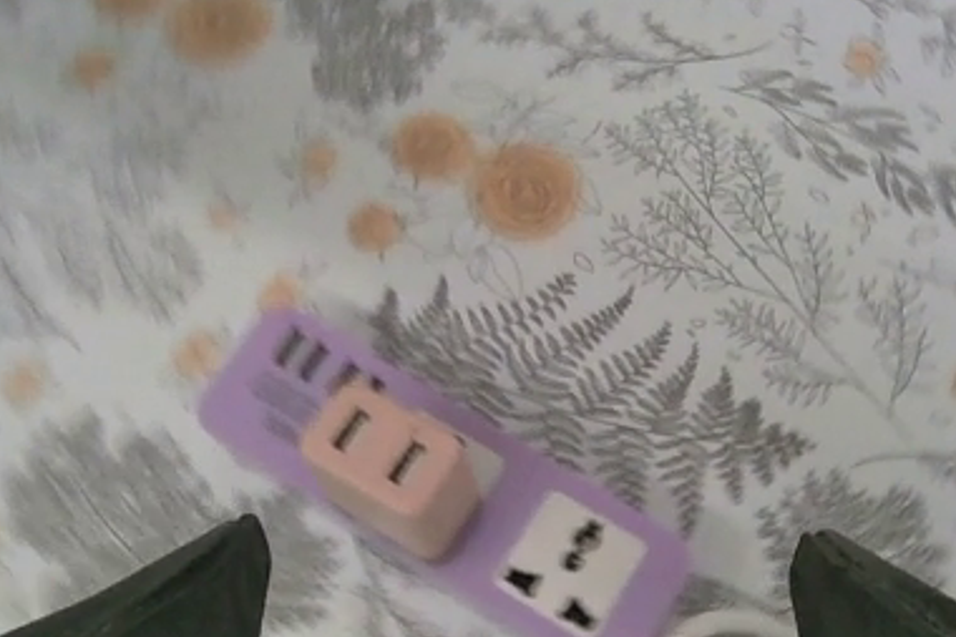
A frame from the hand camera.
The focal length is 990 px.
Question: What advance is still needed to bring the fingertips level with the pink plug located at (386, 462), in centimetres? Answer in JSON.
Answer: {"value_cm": 7.4}

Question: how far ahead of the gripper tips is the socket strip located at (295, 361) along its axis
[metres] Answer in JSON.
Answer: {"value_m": 0.135}

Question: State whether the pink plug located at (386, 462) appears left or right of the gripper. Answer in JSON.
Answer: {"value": "left"}

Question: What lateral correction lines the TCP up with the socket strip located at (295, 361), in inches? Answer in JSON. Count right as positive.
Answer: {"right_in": -3.0}

